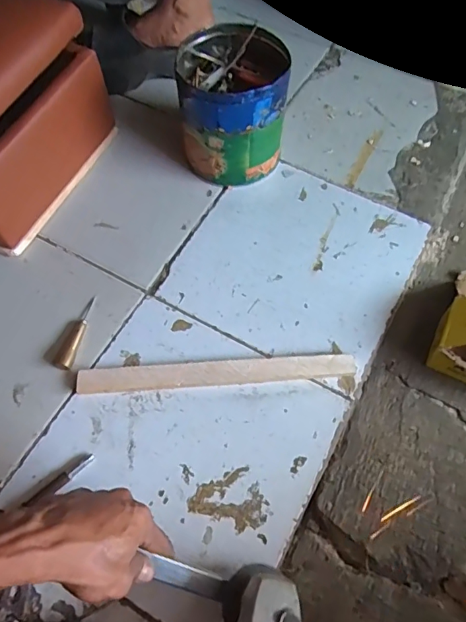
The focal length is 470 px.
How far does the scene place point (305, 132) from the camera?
2.461 feet

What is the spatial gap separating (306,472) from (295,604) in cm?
14.1

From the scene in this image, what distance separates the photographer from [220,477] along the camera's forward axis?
51.1cm

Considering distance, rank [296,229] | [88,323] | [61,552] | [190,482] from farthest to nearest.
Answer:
[296,229]
[88,323]
[190,482]
[61,552]

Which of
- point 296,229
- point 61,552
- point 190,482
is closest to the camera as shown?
point 61,552

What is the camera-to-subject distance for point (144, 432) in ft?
1.751

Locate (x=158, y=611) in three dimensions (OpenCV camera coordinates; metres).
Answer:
(-0.073, 0.292, 0.453)

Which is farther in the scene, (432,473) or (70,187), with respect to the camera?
(70,187)

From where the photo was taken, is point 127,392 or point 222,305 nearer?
point 127,392

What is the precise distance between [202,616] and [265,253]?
429 millimetres

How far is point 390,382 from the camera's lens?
57.7 centimetres

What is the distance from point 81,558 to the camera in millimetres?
342

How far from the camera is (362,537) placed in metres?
0.495

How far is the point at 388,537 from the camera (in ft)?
1.611

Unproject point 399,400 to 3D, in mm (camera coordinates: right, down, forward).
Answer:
(202, 108, 565)

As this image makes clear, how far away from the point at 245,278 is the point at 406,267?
0.220 m

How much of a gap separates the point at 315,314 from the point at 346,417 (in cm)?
13.5

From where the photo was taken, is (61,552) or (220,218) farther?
(220,218)

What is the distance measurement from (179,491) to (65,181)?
0.455 meters

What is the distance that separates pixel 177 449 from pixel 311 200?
401mm

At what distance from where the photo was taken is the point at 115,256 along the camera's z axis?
2.103ft

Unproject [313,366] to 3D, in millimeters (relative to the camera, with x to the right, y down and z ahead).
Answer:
(96, 66, 556)

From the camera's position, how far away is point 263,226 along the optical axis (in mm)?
665
